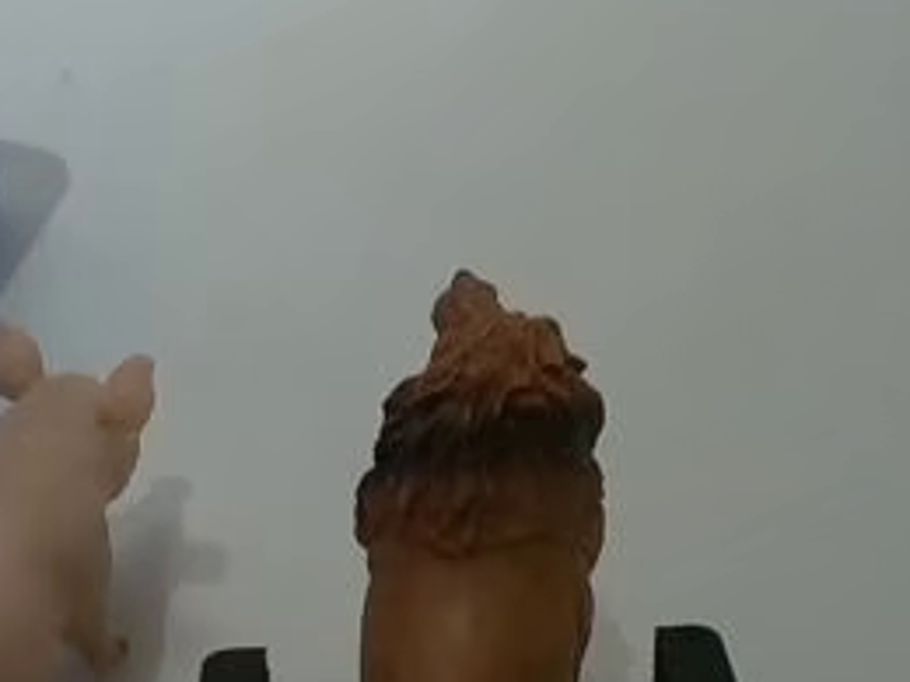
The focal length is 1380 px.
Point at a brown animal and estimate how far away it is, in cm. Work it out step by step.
Location: (481, 491)
Endpoints: (364, 619), (588, 634)
Size in the image = sqrt((588 - 364)**2 + (634 - 619)**2) = 225 px
True size ~ 2.7 cm
Distance = focal length * true size / size in the image = 1380 * 2.7 / 225 = 16.6 cm
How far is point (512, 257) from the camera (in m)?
0.301
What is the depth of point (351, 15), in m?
0.370
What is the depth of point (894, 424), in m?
0.266
